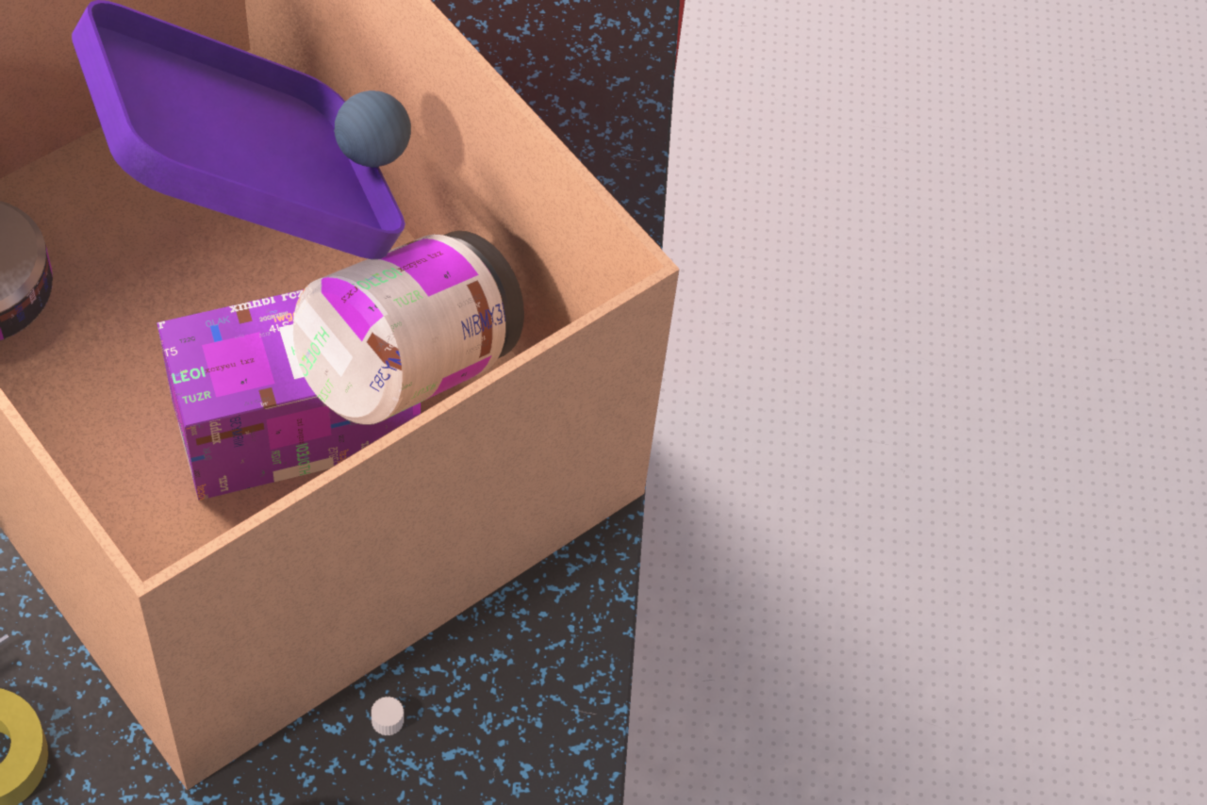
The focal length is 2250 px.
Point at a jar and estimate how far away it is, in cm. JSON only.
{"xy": [406, 324], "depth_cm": 111.5}
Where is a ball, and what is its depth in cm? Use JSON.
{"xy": [372, 128], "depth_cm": 115.4}
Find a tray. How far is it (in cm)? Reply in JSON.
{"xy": [230, 131], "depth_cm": 115.0}
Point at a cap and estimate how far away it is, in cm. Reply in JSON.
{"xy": [388, 715], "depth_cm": 117.4}
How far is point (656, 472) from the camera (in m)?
2.15
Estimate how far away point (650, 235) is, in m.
1.36
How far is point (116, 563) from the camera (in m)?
0.98
